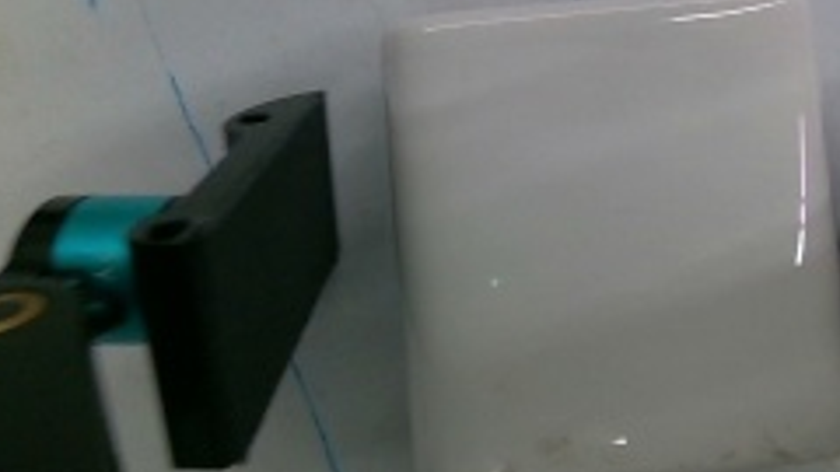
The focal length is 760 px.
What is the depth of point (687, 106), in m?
0.080
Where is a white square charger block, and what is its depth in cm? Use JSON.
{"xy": [631, 351], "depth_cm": 7.8}
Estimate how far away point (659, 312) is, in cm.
7.8
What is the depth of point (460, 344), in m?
0.078
